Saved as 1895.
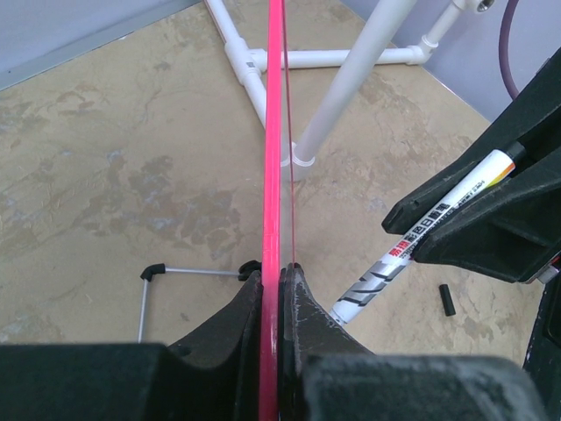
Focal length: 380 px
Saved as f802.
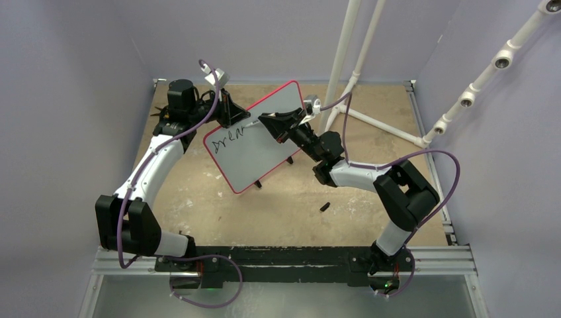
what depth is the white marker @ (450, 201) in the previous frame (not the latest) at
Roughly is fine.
0.14 m.
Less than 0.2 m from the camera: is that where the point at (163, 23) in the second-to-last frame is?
No.
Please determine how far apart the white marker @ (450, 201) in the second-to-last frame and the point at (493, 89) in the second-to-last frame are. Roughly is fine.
0.71 m.
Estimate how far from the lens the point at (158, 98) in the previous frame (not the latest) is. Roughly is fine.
0.50 m.
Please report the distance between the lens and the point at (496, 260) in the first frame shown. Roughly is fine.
0.17 m.
